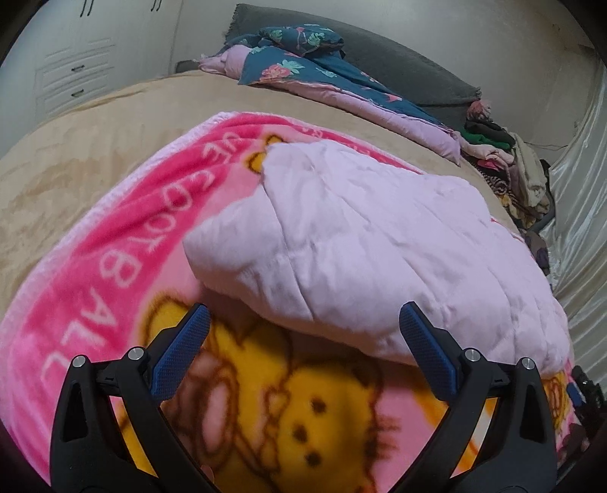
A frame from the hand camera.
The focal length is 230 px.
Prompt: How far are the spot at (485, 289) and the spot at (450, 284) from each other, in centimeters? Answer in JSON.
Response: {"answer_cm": 3.7}

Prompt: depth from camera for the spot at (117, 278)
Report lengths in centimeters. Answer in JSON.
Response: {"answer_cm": 14.7}

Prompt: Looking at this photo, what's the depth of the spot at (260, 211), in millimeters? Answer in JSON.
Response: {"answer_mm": 133}

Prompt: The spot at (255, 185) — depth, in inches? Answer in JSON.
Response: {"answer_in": 11.8}

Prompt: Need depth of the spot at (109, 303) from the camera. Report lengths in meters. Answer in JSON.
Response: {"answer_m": 0.131}

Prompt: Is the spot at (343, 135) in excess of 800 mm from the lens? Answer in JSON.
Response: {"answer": false}

